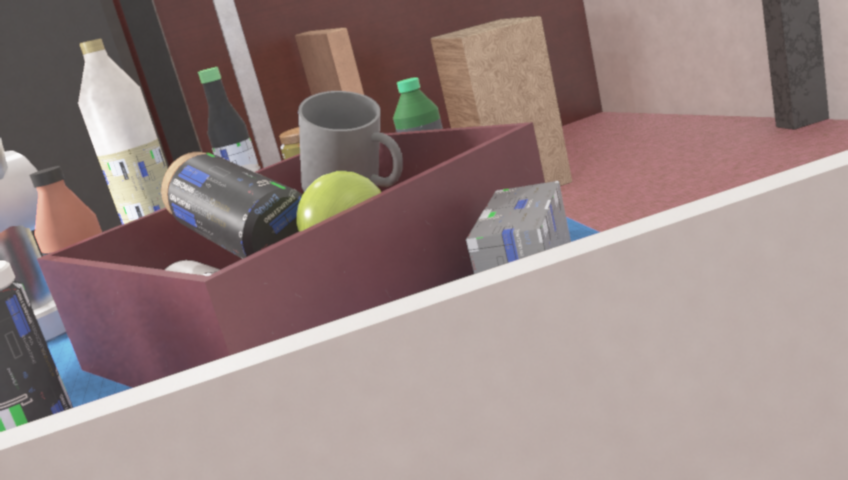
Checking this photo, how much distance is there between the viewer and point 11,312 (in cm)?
61.8

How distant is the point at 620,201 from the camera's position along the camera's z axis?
2.908 metres

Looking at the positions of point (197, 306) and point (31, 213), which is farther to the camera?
point (31, 213)

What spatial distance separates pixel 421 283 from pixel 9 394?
337 millimetres

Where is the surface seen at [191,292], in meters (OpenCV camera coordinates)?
(-0.167, 0.038, 0.585)

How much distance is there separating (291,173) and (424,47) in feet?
10.109

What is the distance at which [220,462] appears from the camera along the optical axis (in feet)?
1.256

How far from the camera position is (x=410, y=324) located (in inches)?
15.49

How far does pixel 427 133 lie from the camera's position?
921 millimetres

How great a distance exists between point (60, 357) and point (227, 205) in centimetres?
29.0

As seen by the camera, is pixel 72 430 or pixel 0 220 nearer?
pixel 72 430

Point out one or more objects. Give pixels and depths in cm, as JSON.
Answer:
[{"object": "mug", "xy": [343, 144], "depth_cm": 86.1}, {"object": "bottle", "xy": [121, 134], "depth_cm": 116.3}]

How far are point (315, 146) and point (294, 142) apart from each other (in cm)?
41.3

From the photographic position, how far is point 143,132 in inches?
46.55

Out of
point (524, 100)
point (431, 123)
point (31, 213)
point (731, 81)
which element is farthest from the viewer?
point (731, 81)

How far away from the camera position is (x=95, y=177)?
7.582 feet

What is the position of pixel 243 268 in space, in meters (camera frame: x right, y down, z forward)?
(-0.130, 0.021, 0.588)

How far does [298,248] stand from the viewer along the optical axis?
62.2cm
